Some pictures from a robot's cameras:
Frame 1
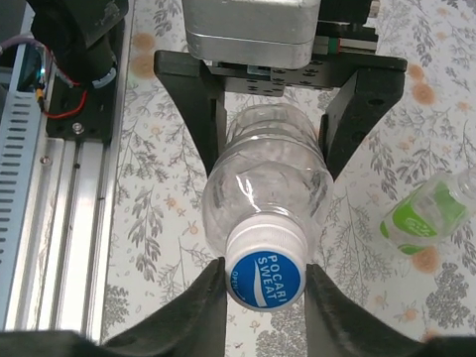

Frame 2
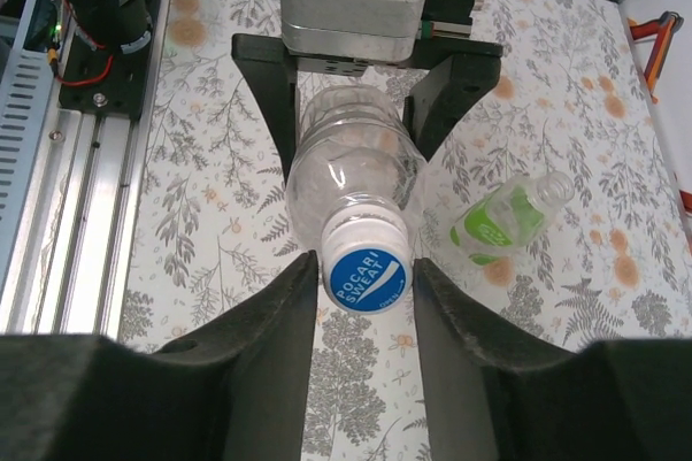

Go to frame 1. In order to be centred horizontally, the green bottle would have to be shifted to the left.
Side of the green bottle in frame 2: right.
